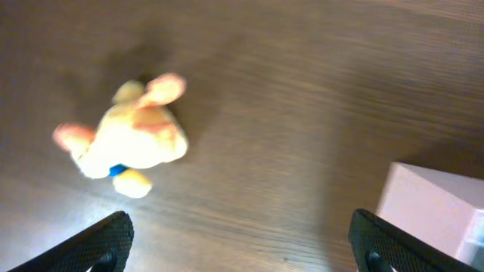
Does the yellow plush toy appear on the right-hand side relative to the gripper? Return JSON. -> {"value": false}
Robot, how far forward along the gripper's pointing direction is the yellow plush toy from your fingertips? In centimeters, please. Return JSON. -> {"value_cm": 12.0}
